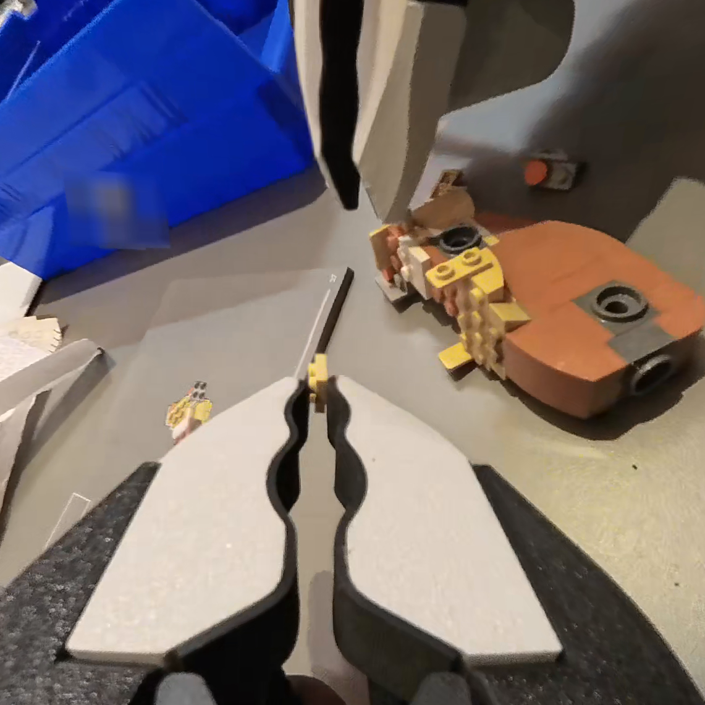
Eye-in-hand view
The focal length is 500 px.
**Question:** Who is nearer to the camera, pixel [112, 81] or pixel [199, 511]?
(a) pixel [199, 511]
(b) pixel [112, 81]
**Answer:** (a) pixel [199, 511]

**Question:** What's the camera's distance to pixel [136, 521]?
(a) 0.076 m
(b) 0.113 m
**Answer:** (a) 0.076 m

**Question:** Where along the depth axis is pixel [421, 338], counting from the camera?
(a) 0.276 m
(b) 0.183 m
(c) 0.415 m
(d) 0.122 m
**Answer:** (b) 0.183 m

